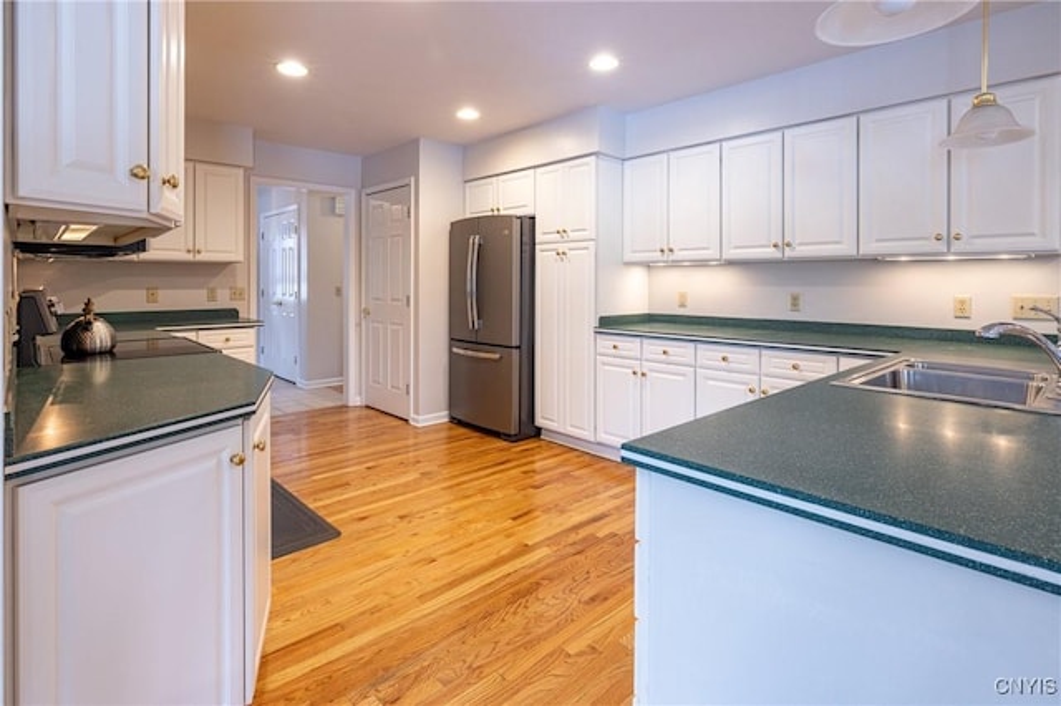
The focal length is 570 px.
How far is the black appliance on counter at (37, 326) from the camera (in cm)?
243.8
